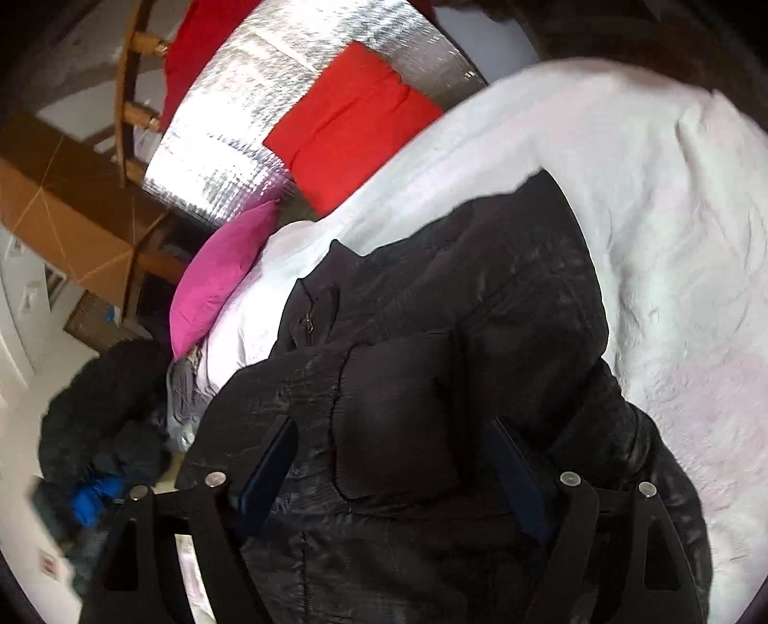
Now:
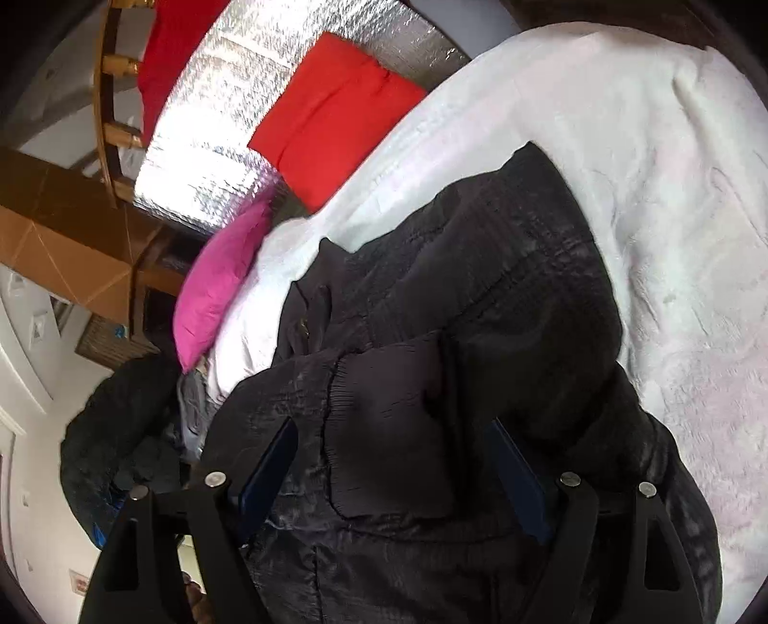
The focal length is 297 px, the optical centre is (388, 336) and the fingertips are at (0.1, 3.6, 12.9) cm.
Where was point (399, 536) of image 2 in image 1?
[401, 515]
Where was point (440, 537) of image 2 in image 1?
[442, 514]
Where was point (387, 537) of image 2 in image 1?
[388, 518]
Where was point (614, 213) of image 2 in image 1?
[610, 238]
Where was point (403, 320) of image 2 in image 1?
[416, 317]
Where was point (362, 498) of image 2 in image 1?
[366, 478]
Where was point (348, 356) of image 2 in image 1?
[359, 347]
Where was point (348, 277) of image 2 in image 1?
[358, 277]
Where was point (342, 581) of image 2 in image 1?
[334, 568]
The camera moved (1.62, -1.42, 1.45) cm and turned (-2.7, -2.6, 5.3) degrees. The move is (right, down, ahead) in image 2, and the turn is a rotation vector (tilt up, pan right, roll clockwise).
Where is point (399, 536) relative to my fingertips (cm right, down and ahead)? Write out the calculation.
Match in image 1: (401, 515)
Lens distortion: too large to triangulate
Estimated depth ~ 12.9 cm
Right of the camera ~ 0.6 cm
Down from the camera ~ 10.4 cm
From the fingertips = (right, down, depth) - fingertips = (0.6, 10.4, 12.9) - (0.1, 3.6, 12.9) = (0.5, 6.8, 0.0) cm
Would the fingertips close on that exact spot? no
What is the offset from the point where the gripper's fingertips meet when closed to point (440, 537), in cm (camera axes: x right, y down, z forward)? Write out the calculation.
Match in image 1: (442, 514)
Lens distortion: too large to triangulate
Estimated depth ~ 11.5 cm
Right of the camera ~ 2.5 cm
Down from the camera ~ 9.5 cm
From the fingertips = (right, down, depth) - fingertips = (2.5, 9.5, 11.5) - (0.1, 3.6, 12.9) = (2.4, 5.9, -1.4) cm
Would the fingertips close on that exact spot? no
